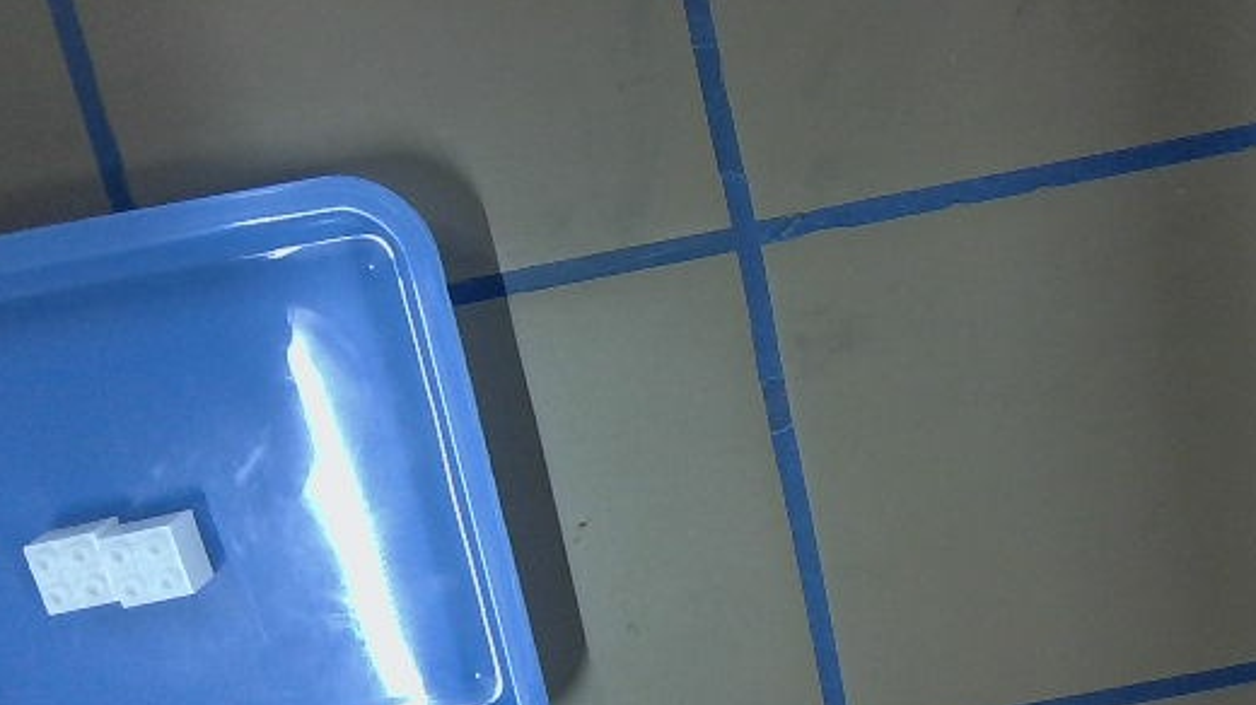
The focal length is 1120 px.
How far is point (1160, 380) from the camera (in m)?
0.481
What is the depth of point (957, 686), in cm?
51.3
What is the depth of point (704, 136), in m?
0.452
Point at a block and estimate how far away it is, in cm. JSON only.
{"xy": [66, 558], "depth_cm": 46.7}
